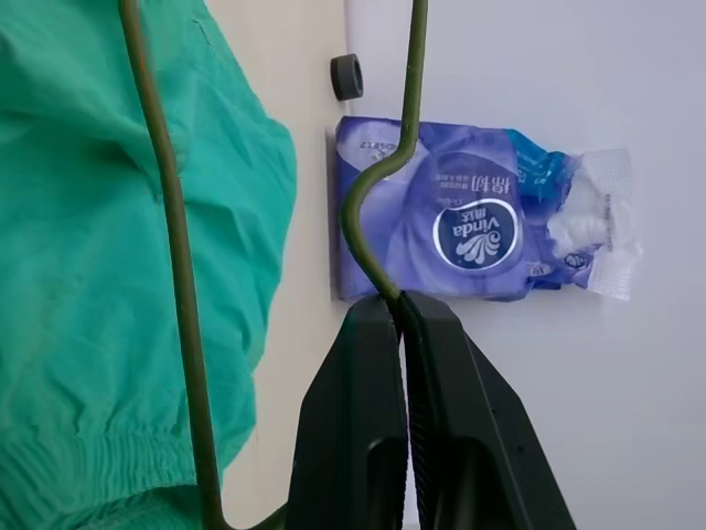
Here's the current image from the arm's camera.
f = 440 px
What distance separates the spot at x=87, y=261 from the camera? 165 mm
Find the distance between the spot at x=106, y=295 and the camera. 172 mm
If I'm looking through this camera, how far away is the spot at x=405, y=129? 108 mm
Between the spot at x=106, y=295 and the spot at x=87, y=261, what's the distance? 16 mm
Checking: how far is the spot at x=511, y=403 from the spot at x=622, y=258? 678 mm
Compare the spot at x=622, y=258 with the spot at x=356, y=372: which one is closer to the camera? the spot at x=356, y=372
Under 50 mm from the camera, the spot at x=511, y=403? no
